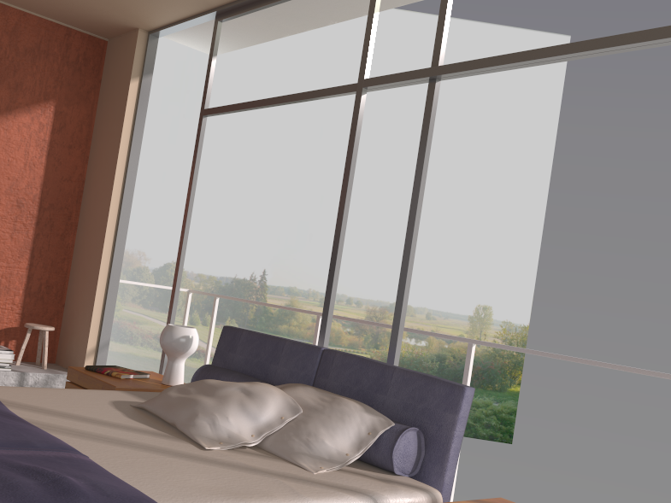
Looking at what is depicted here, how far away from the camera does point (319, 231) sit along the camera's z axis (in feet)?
76.1

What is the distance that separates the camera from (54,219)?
641 centimetres

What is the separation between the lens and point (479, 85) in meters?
23.7

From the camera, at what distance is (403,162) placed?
23.5 m

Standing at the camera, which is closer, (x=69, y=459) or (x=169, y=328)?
(x=69, y=459)

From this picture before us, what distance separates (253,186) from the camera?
912 inches

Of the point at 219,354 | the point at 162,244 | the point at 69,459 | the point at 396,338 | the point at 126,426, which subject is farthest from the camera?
the point at 162,244

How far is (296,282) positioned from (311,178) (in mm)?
3231

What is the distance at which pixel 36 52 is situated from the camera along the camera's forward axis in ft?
20.5

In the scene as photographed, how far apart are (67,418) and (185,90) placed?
70.1 feet

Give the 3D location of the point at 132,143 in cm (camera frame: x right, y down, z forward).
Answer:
(-168, -89, 620)

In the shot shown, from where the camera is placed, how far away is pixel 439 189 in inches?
924

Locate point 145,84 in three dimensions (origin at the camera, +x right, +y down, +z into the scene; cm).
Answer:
(-158, -138, 626)

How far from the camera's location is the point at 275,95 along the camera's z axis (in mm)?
23362

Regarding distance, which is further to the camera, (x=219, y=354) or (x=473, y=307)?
(x=473, y=307)

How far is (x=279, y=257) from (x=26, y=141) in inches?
667

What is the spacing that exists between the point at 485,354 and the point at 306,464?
2118cm

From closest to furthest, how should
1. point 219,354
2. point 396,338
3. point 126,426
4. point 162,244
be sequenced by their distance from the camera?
point 126,426
point 396,338
point 219,354
point 162,244

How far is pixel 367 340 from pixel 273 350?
19484mm

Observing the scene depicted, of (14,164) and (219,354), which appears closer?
(219,354)

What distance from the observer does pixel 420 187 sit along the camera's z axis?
152 inches

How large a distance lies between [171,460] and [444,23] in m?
2.58

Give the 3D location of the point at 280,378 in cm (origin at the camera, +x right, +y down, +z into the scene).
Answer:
(-27, 62, 367)
